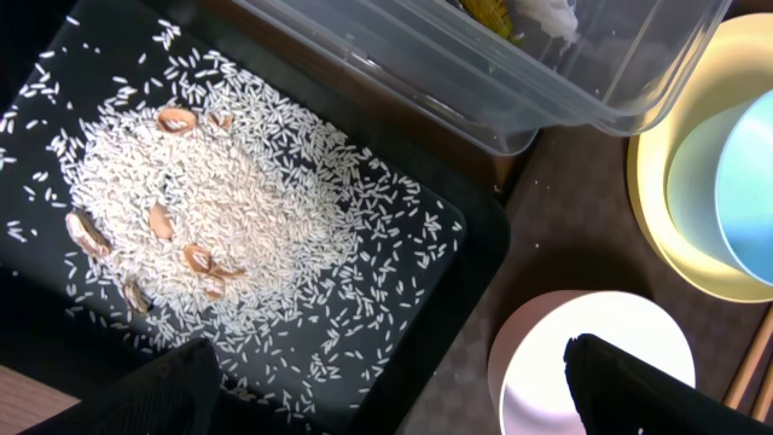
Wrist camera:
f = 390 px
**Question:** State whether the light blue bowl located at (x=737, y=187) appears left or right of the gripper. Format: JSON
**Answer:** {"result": "right"}

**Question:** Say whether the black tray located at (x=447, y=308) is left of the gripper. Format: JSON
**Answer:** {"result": false}

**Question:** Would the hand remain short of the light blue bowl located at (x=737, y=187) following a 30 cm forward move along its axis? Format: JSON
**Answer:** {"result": false}

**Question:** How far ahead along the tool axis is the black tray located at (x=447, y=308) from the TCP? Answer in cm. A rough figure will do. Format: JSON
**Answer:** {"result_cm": 12}

